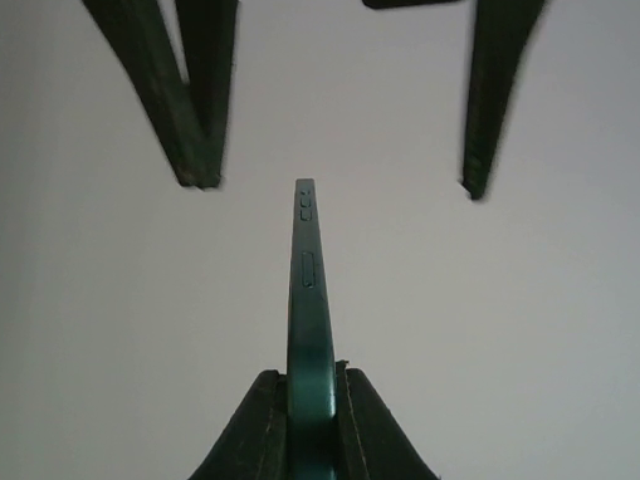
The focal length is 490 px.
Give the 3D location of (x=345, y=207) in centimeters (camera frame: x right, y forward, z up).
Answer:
(2.9, 58.4, 3.8)

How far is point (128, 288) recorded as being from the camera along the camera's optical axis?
21.24 inches

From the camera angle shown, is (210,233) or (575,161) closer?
(210,233)

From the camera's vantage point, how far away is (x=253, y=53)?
586 mm

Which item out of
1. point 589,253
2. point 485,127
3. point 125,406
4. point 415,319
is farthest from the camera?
point 589,253

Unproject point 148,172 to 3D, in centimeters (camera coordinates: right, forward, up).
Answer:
(-19.6, 55.5, 7.7)

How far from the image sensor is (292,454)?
0.075 m

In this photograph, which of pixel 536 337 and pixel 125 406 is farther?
pixel 536 337

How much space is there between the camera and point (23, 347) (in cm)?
51.8

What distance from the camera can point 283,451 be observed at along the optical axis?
0.238 ft

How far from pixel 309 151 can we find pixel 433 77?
0.617ft

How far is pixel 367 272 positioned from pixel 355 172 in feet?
0.391

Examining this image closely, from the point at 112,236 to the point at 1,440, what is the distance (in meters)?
0.238

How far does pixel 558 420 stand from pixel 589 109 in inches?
15.69

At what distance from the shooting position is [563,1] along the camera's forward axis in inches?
26.13

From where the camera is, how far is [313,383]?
8.0 centimetres

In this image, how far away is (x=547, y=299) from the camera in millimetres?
613

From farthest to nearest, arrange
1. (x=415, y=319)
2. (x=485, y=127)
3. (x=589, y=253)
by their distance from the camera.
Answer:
(x=589, y=253)
(x=415, y=319)
(x=485, y=127)

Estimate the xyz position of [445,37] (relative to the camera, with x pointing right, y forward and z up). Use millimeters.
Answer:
(162, 627, 262)

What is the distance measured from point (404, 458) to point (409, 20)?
0.647 m

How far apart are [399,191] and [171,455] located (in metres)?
0.393

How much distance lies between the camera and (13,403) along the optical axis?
512mm
